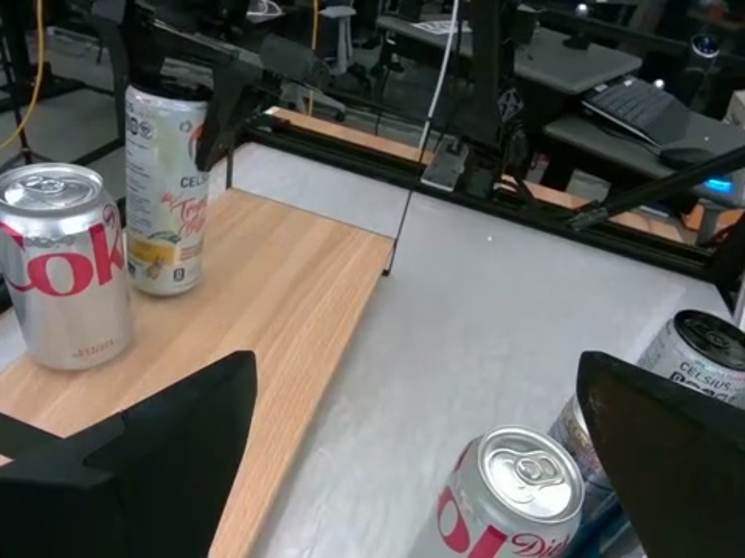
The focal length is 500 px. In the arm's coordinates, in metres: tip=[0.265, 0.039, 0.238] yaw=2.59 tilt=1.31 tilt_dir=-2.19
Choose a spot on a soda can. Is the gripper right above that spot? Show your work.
Soda can: pixel (702, 354)
Where the gripper would land: below the picture
Offset right in the picture ≈ 0.215 m
Offset up in the picture ≈ 0.143 m
Picture right, in the arm's axes = (cos(yaw), sin(yaw)) = (cos(2.59), sin(2.59)) = (-0.852, 0.524)
Picture up, in the arm's axes = (-sin(yaw), cos(yaw)) = (-0.524, -0.852)
Move = offset right × picture right + offset up × picture up = 0.215 × (-0.852, 0.524) + 0.143 × (-0.524, -0.852) = (-0.258, -0.009) m
New position = tip + move = (0.265, 0.039) + (-0.258, -0.009) = (0.007, 0.030) m
Length of the move = √((-0.258)² + (-0.009)²) = 0.258 m
Lined up (within 0.02 m)? 0.258 ≥ 0.02, so no
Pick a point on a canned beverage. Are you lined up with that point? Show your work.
Canned beverage: pixel (55, 225)
Where the gripper would land: below the picture
Offset right in the picture ≈ -0.164 m
Offset up in the picture ≈ 0.159 m
Picture right, in the arm's axes = (cos(yaw), sin(yaw)) = (cos(2.59), sin(2.59)) = (-0.852, 0.524)
Picture up, in the arm's axes = (-sin(yaw), cos(yaw)) = (-0.524, -0.852)
Move = offset right × picture right + offset up × picture up = -0.164 × (-0.852, 0.524) + 0.159 × (-0.524, -0.852) = (0.056, -0.221) m
New position = tip + move = (0.265, 0.039) + (0.056, -0.221) = (0.321, -0.182) m
Length of the move = √(0.056² + (-0.221)²) = 0.228 m
Lined up (within 0.02 m)? 0.228 ≥ 0.02, so no
